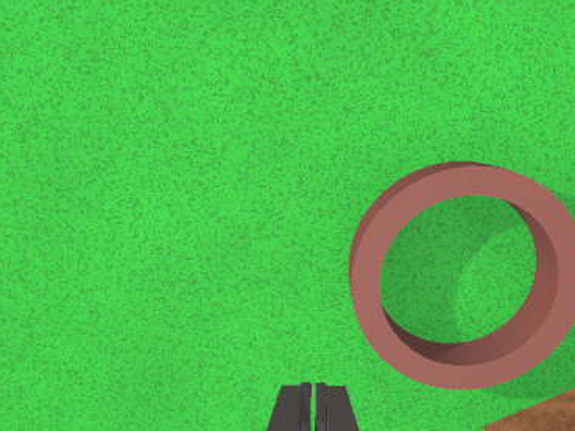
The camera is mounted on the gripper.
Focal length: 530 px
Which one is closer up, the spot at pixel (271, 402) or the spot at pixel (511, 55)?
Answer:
the spot at pixel (511, 55)
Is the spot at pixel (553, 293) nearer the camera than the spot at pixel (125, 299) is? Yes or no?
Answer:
yes
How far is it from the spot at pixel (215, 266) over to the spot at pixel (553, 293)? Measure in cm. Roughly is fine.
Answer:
around 15 cm
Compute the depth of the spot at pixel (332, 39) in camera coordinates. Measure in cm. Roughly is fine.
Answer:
around 23 cm
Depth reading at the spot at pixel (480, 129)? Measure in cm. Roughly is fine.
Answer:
around 23 cm
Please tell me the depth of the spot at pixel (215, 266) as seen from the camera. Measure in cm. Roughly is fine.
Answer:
around 25 cm
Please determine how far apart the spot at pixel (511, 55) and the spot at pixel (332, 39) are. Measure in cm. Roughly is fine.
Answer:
around 8 cm
